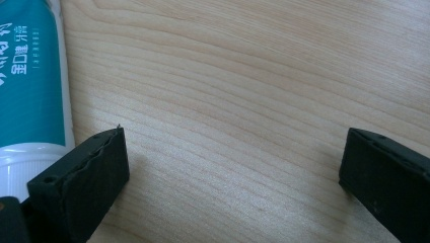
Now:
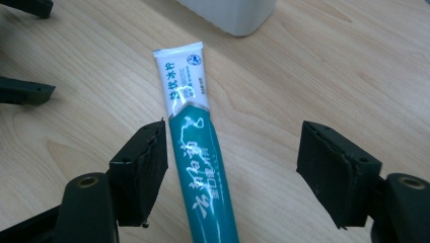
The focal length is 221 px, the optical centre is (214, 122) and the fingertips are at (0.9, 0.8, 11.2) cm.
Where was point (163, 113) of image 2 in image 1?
out of view
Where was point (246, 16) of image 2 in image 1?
out of view
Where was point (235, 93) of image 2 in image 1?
out of view
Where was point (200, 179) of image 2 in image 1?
[4, 58]
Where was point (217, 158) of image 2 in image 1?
[42, 36]
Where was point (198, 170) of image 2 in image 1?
[5, 50]
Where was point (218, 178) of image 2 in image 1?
[34, 54]
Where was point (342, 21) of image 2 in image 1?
out of view
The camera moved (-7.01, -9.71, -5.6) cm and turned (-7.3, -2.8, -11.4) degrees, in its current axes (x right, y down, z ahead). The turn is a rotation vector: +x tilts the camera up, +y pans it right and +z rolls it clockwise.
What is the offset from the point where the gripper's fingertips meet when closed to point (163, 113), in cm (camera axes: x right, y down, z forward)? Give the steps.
Same point in image 1: out of view, so can't triangulate
Estimated depth ≈ 19.0 cm
Right of the camera = (x - centre x) · depth / focal length = (163 - 214) · 19.0 / 221 = -4.4 cm
Down from the camera = (y - centre y) · depth / focal length = (113 - 122) · 19.0 / 221 = -0.8 cm
Offset = (right, down, depth) - fingertips = (-4.4, -0.8, 19.0) - (0.9, 0.8, 11.2) = (-5.3, -1.6, 7.8) cm
Between the fingers? no
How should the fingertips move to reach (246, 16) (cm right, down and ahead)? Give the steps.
Same point in image 1: out of view, so can't triangulate
Estimated depth ≈ 19.1 cm
Right of the camera = (x - centre x) · depth / focal length = (246 - 214) · 19.1 / 221 = 2.8 cm
Down from the camera = (y - centre y) · depth / focal length = (16 - 122) · 19.1 / 221 = -9.2 cm
Offset = (right, down, depth) - fingertips = (2.8, -9.2, 19.1) - (0.9, 0.8, 11.2) = (1.9, -10.0, 7.9) cm
Between the fingers? no
